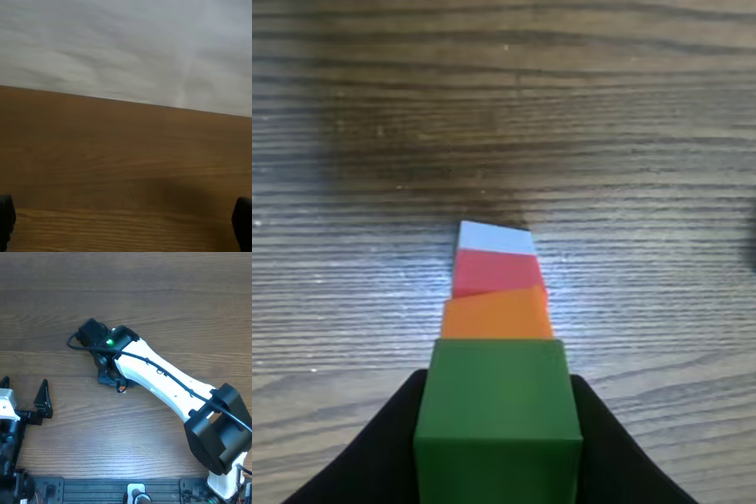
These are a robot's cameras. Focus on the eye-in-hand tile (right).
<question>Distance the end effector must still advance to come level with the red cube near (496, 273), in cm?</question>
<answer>about 3.9 centimeters</answer>
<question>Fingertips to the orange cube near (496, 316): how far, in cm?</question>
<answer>about 2.0 centimeters</answer>
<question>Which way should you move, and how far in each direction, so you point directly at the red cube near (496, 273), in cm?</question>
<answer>left by 0.1 centimeters and up by 0.8 centimeters</answer>
